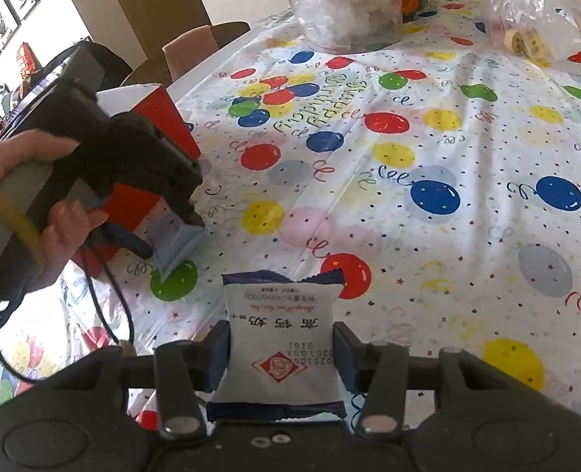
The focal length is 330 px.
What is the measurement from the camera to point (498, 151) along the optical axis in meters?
0.272

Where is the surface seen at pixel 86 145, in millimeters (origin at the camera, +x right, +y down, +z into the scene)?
(-124, -57, 172)

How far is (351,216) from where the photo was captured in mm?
269

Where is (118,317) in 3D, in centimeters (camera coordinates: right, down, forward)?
(-15.6, 7.2, 26.8)

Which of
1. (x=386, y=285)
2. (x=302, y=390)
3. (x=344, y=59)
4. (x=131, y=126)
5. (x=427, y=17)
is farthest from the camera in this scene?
(x=427, y=17)

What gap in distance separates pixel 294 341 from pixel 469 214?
193 millimetres

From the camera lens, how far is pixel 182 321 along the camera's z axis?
0.248m

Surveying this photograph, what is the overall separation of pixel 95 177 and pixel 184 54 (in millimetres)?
770

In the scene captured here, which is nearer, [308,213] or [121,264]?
[308,213]

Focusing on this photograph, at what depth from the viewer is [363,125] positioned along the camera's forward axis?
34.2cm

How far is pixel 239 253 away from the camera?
276mm

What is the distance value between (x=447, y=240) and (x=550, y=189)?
0.403 feet

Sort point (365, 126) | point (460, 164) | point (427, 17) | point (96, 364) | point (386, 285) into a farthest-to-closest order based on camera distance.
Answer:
point (427, 17) > point (365, 126) > point (460, 164) > point (386, 285) > point (96, 364)

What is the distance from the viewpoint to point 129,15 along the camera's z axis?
5.349 ft

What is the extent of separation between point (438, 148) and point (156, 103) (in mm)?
291

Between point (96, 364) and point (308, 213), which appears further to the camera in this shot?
point (308, 213)

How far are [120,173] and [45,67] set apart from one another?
2.086m

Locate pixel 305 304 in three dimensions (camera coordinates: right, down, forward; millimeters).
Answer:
(6, 26, 126)

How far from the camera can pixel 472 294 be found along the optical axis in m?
0.199

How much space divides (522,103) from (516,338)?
0.975 ft

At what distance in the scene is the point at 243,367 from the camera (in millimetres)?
117

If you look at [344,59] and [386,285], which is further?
[344,59]

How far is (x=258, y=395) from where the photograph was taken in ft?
0.373
